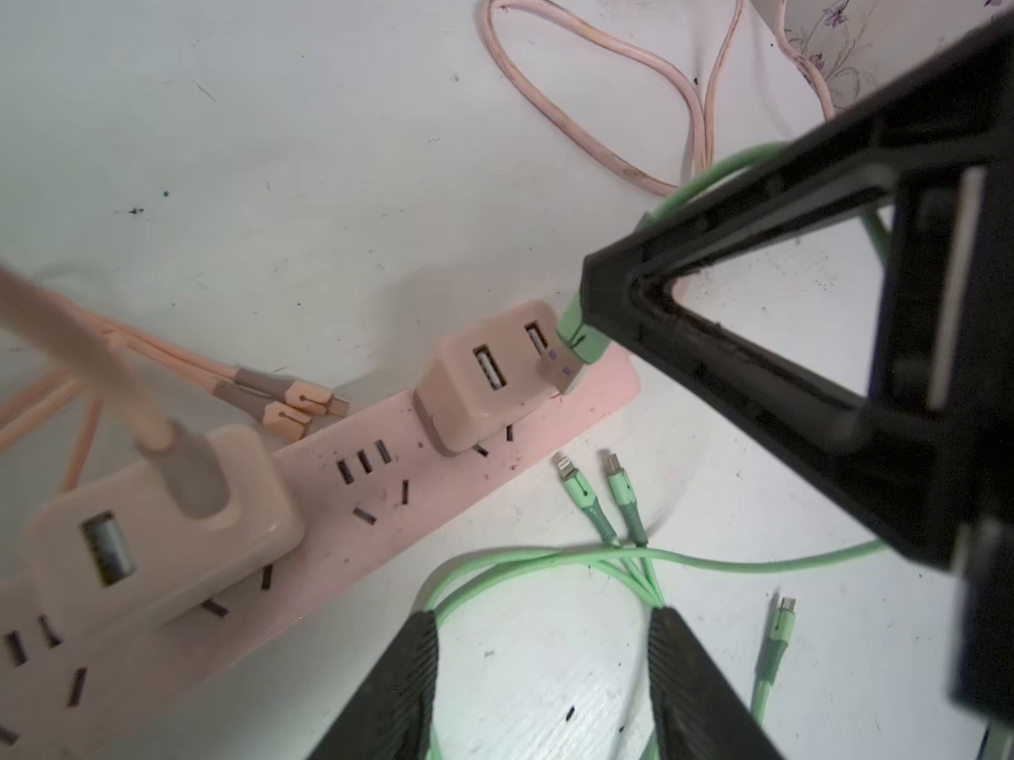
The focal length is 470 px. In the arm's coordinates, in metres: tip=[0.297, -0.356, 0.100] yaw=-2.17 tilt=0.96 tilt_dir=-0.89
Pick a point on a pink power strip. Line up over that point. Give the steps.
Pink power strip: pixel (10, 700)
Where the gripper would land: (453, 619)
Error right in the image ≈ -0.106 m
Error up in the image ≈ -0.013 m
Image right, in the arm's axes = (cos(yaw), sin(yaw)) = (cos(-2.17), sin(-2.17)) = (-0.564, -0.826)
Image up, in the arm's axes = (-sin(yaw), cos(yaw)) = (0.826, -0.564)
Move = error right × image right + error up × image up = -0.106 × (-0.564, -0.826) + (-0.013) × (0.826, -0.564) = (0.049, 0.095) m
Target = tip + move = (0.297, -0.356) + (0.049, 0.095) = (0.346, -0.261) m
Distance to move = √(0.049² + 0.095²) = 0.107 m
Lined up already (within 0.02 m)? 0.107 ≥ 0.02, so no
